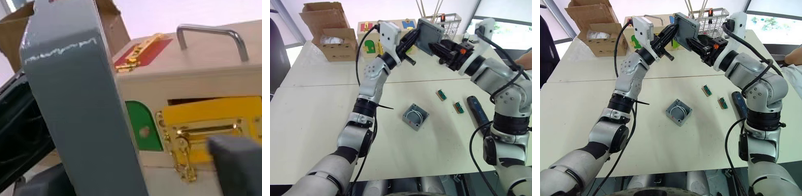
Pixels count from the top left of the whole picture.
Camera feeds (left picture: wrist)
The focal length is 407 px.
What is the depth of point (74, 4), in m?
0.099
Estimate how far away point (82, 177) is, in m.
0.090
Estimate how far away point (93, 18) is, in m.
0.086
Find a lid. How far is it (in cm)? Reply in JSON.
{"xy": [94, 191], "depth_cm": 9.2}
